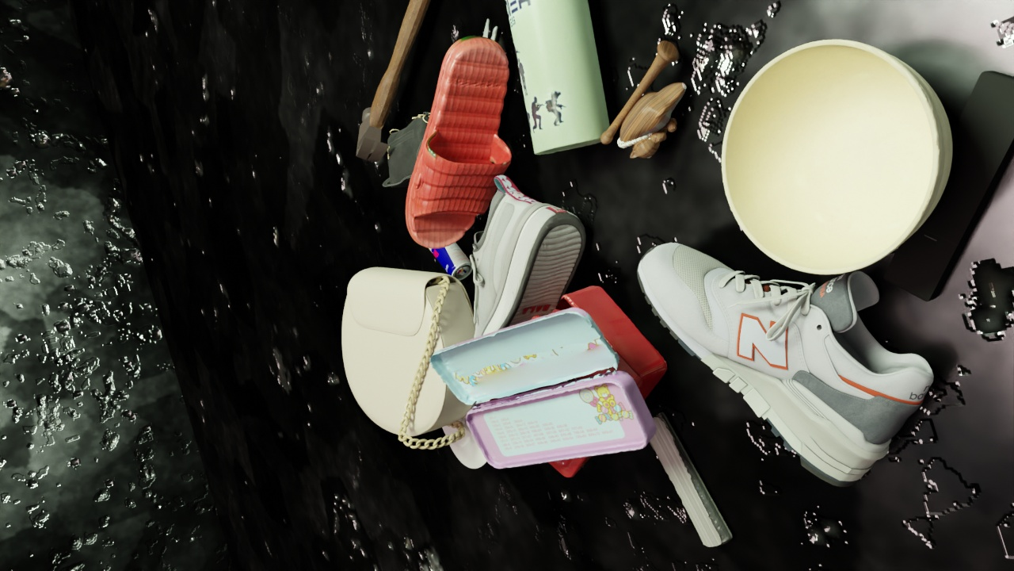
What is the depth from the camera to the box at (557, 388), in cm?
70.8
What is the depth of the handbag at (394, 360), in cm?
93.0
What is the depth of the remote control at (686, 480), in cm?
72.1
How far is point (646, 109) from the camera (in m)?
0.612
